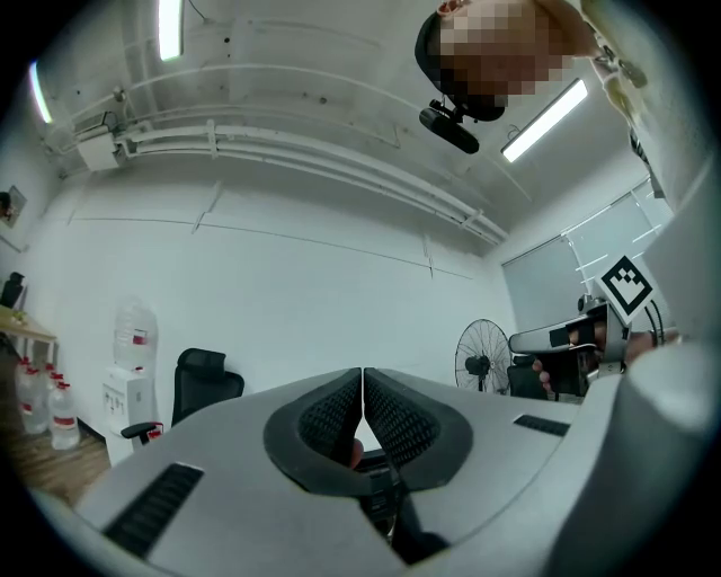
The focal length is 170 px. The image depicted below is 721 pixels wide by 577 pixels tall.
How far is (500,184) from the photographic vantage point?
236.9 cm

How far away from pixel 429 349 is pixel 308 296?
1346 millimetres

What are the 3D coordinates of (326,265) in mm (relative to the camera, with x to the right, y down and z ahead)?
(-335, -194, 1608)

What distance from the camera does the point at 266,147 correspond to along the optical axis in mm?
1251

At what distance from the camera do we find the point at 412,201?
1.911 meters

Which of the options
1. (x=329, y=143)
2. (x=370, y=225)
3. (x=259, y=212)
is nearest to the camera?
(x=329, y=143)

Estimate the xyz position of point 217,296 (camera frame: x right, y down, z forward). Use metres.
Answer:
(-1.145, 0.090, 1.142)

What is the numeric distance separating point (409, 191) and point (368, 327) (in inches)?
61.90

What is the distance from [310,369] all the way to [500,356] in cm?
176.2

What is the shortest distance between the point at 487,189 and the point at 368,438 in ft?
12.907

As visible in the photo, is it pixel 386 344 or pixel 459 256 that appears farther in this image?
pixel 459 256

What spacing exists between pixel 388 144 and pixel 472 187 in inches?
70.01

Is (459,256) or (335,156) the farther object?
(459,256)

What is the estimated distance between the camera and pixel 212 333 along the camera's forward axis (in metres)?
1.039

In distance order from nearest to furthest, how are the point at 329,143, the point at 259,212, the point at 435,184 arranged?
the point at 329,143 < the point at 259,212 < the point at 435,184

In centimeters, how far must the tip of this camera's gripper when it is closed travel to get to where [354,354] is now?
139.1

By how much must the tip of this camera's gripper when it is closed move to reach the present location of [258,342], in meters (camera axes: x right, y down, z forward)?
(-0.785, 0.374, 1.046)

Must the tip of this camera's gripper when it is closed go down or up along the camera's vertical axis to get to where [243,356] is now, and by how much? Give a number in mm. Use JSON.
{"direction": "down", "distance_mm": 474}

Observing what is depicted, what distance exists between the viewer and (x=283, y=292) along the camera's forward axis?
1362 millimetres

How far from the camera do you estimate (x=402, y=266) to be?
1972 millimetres

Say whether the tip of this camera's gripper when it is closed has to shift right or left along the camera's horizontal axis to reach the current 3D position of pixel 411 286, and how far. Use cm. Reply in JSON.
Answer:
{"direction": "right", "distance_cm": 56.5}

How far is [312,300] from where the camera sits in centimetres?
143.4

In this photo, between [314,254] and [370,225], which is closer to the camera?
[314,254]

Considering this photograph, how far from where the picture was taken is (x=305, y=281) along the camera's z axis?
1474 millimetres

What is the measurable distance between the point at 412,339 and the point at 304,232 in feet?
5.068

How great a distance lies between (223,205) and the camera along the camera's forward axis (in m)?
1.416

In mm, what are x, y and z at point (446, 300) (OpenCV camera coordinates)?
(1088, 187, 2057)
